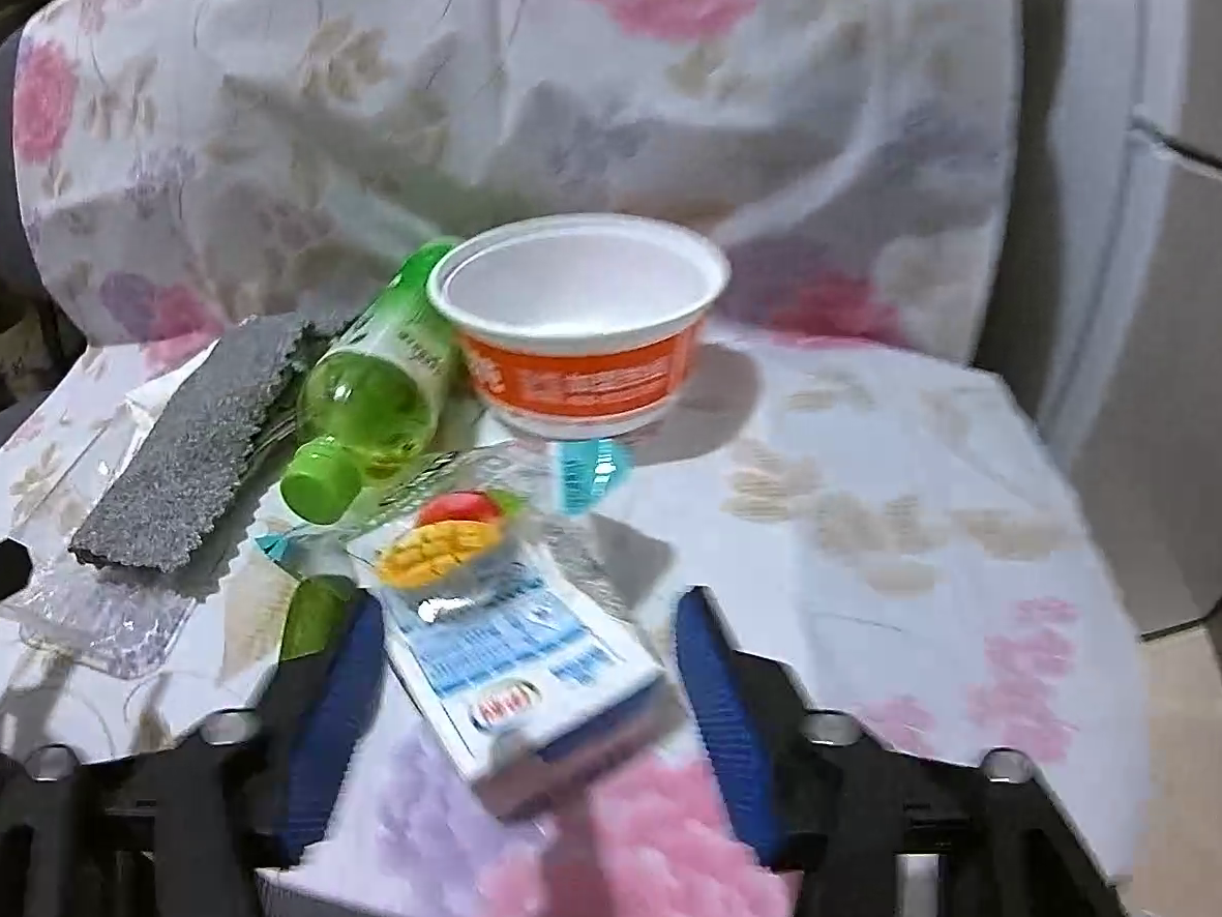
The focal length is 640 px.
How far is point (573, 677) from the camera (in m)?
0.176
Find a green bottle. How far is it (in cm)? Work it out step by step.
Location: (374, 395)
Endpoints: (333, 343), (436, 426)
Size in the image = √((436 - 333)² + (426 - 343)²) = 132 px
True size ≈ 6.2 cm
Distance from the camera = focal length × true size / size in the image = 640 × 6.2 / 132 = 30.1 cm
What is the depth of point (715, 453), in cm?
29.8
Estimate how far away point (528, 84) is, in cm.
31.7
